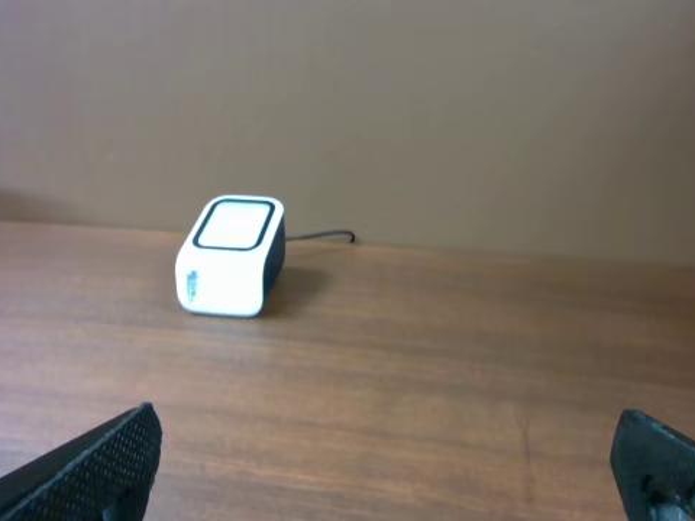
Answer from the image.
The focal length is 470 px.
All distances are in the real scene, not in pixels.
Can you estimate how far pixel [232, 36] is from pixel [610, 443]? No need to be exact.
0.57 m

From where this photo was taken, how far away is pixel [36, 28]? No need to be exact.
0.61 m

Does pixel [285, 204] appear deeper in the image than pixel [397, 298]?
yes

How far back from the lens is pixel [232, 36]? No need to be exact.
0.56 m

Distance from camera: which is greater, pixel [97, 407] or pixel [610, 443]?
pixel [97, 407]

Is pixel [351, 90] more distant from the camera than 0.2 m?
yes

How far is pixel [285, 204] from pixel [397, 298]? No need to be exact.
0.23 m

